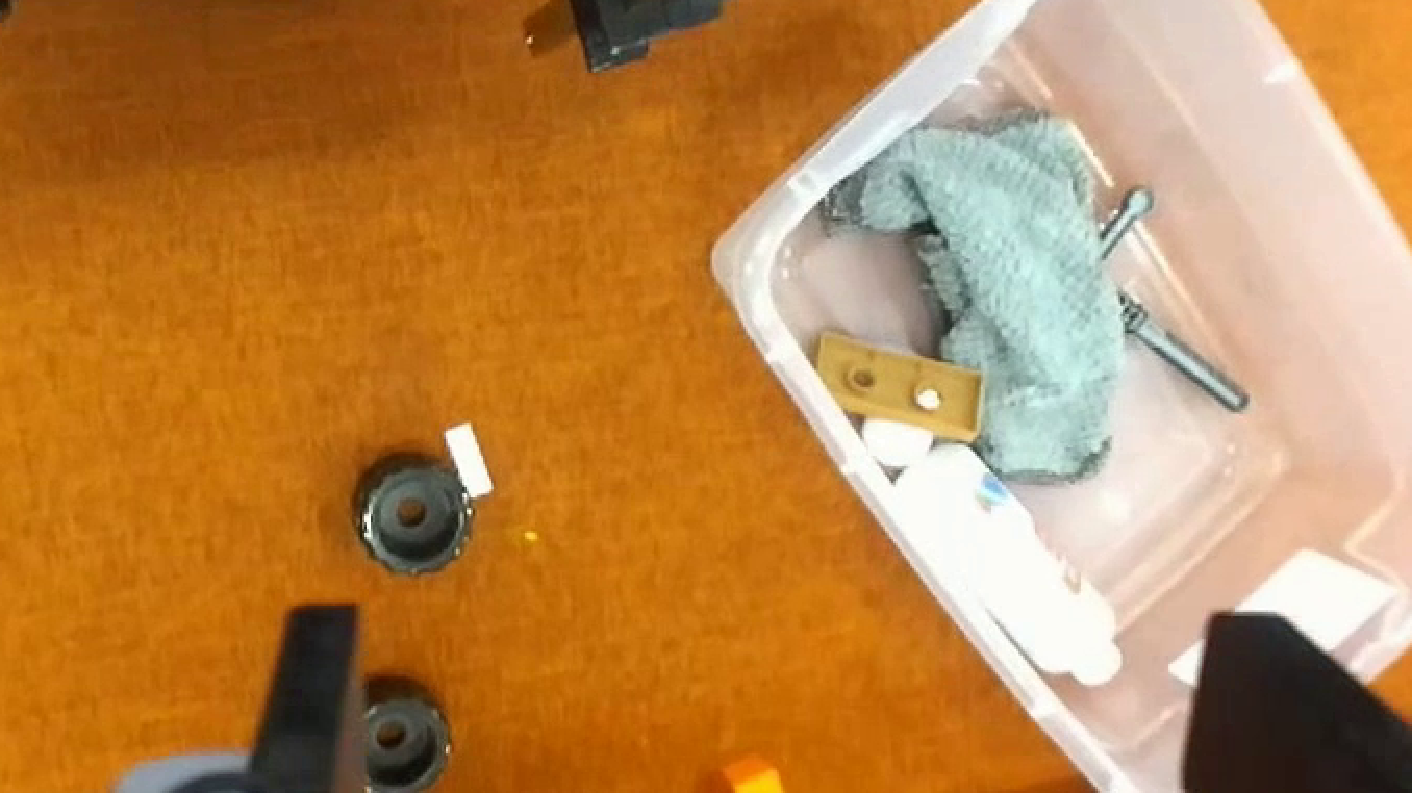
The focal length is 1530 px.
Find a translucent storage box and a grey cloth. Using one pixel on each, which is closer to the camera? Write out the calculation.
Translucent storage box: at (1329, 506), depth ~ 82.2 cm
Grey cloth: at (969, 188), depth ~ 74.2 cm
Compare the depths: 74.2 < 82.2
Closer to the camera: grey cloth
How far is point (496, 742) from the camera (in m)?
0.822
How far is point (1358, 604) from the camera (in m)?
0.767
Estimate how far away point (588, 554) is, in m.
0.815
